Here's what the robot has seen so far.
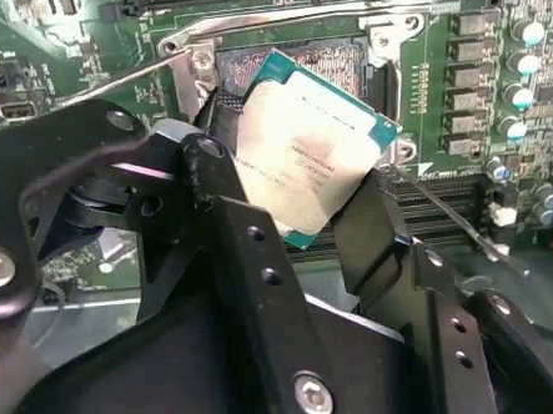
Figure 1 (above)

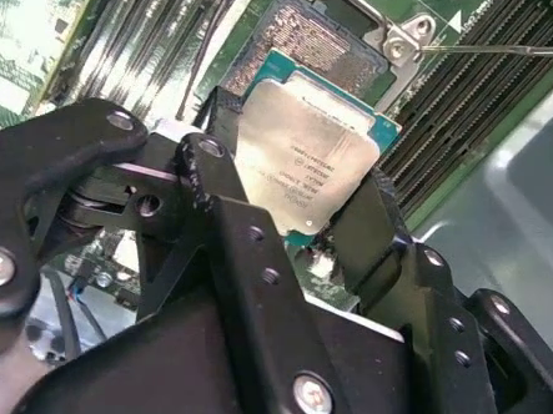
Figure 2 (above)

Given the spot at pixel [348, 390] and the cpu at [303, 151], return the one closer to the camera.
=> the spot at pixel [348, 390]
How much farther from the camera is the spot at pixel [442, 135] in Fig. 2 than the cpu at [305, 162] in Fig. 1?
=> 2.6 inches
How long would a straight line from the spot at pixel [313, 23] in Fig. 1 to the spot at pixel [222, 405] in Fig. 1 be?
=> 6.1 inches
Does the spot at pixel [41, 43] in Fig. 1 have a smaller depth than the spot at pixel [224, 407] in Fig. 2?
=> no
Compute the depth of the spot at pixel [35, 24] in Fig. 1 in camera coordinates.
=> 7.2 inches
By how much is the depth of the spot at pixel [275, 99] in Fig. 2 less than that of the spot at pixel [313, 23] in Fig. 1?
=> 1.9 inches
